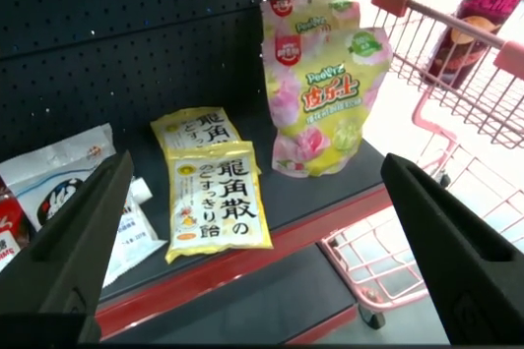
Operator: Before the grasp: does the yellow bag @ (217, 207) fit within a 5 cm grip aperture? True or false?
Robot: False.
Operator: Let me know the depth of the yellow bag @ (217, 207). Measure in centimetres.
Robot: Approximately 43.0 cm.
